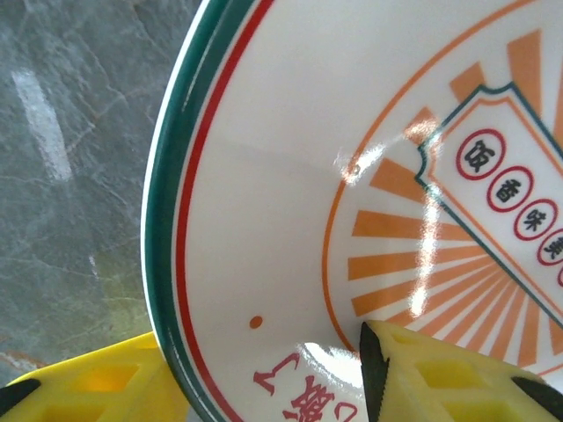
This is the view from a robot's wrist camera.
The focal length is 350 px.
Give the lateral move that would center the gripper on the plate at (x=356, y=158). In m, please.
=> Roughly 0.014 m to the right.
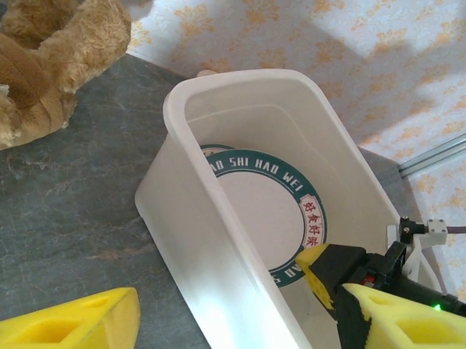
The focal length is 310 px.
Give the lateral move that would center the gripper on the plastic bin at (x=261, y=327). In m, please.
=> Roughly 0.020 m to the right.
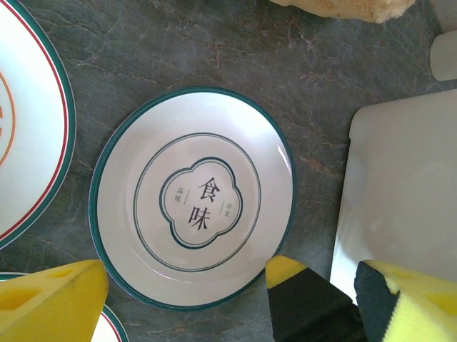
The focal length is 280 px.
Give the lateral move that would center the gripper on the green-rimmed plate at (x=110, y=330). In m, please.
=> Roughly 0.083 m to the left.
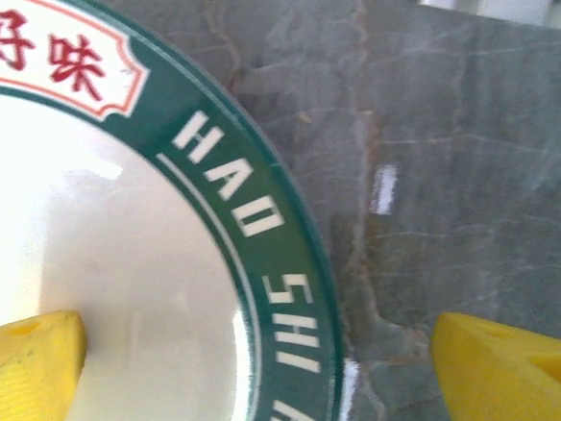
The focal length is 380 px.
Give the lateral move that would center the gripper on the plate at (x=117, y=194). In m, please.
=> Roughly 0.034 m to the left.
